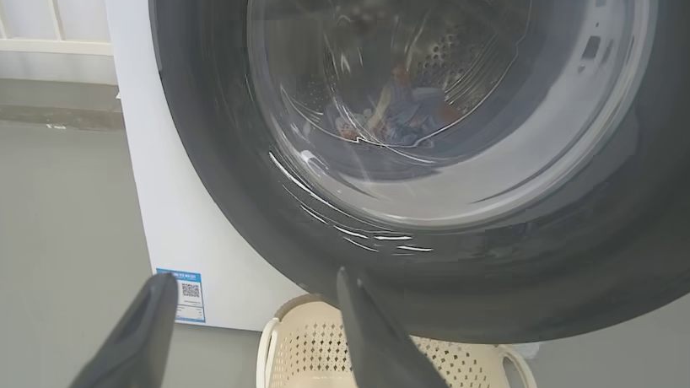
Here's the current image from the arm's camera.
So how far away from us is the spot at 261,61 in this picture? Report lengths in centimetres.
41.7 cm

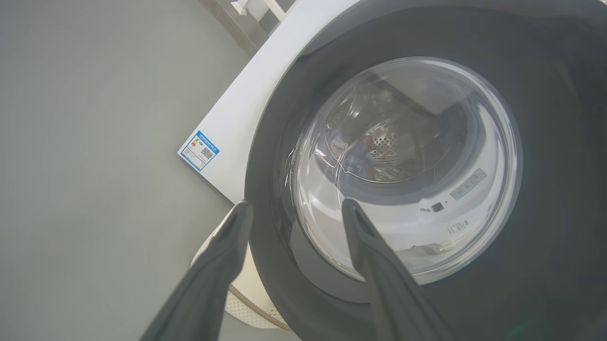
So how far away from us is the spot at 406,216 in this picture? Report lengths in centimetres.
54.2 cm

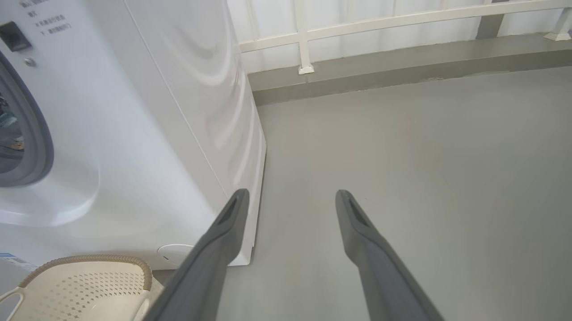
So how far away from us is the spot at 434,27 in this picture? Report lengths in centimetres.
90.8 cm

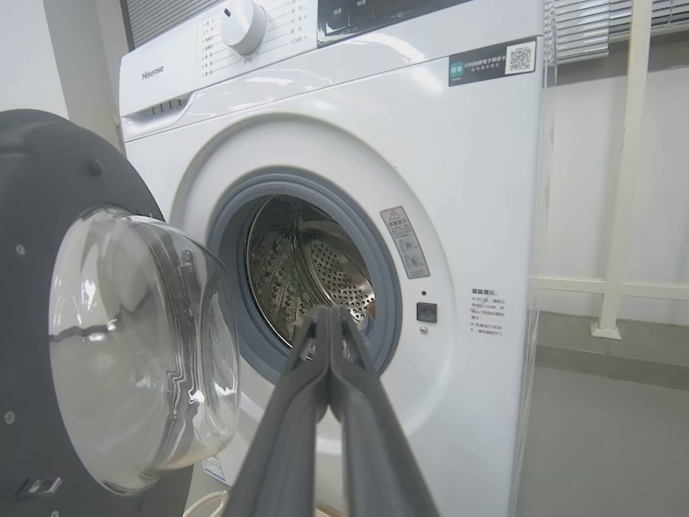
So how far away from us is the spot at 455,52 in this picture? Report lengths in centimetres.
28.5 cm

